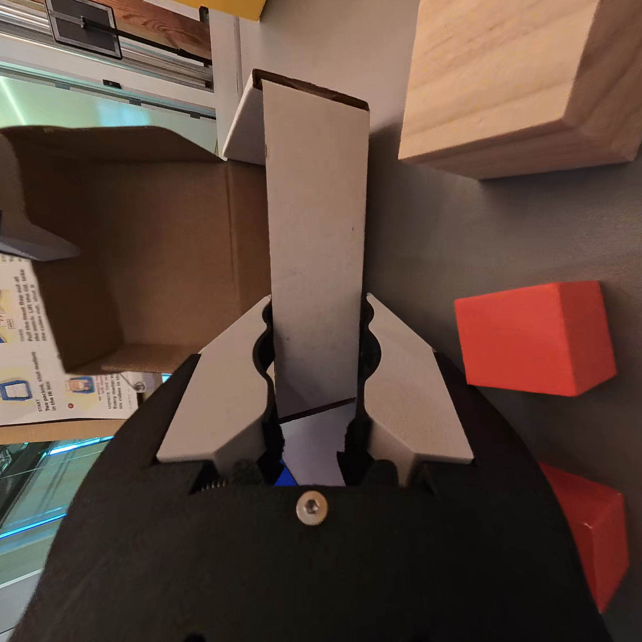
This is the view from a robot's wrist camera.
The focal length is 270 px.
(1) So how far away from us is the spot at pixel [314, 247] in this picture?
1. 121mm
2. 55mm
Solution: 1
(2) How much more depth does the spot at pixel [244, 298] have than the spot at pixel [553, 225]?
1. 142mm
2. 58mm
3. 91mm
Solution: 1
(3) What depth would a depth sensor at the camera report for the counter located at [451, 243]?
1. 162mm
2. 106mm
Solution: 2
